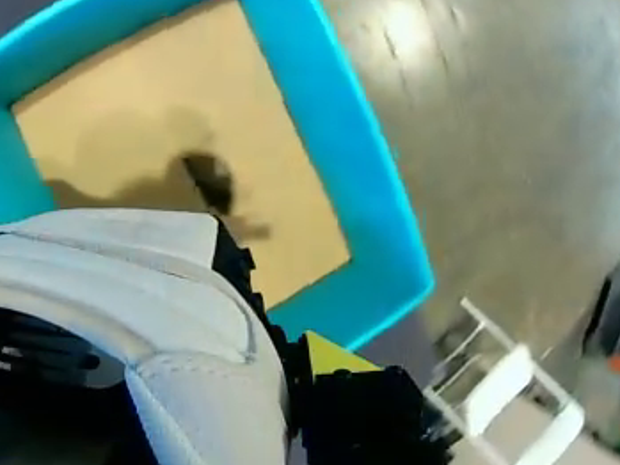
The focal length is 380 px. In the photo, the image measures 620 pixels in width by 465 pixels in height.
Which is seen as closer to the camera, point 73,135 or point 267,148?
point 73,135

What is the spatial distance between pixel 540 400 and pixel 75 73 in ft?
11.165

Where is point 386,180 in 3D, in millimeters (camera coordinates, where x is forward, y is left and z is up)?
(316, -66, 44)

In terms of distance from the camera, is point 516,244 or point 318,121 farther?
point 516,244

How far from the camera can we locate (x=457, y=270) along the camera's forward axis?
5.467ft

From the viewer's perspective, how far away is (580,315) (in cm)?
243.4

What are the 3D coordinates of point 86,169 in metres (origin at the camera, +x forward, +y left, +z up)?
(0.334, 0.232, 0.062)

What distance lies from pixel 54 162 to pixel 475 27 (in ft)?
5.726

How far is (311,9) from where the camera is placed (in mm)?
253

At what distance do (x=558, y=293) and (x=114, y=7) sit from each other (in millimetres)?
2772

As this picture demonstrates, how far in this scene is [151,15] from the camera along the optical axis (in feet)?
0.967

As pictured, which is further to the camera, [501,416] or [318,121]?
[501,416]

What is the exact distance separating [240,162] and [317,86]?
4.90 inches

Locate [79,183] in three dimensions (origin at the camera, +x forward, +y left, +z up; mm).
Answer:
(335, 240, 47)

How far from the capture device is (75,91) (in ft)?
1.013

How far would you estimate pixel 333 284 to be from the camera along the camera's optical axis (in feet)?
1.451

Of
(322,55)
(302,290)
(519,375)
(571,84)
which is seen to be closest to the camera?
(322,55)

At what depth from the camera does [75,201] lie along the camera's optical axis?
1.106ft

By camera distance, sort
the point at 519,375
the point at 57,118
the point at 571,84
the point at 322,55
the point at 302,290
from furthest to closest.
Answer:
the point at 571,84
the point at 519,375
the point at 302,290
the point at 57,118
the point at 322,55

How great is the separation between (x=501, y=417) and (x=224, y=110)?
2.349 m

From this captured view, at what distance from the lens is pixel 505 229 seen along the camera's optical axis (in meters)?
1.748

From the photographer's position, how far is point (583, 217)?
2.109m

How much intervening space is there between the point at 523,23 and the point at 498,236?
1.151 m
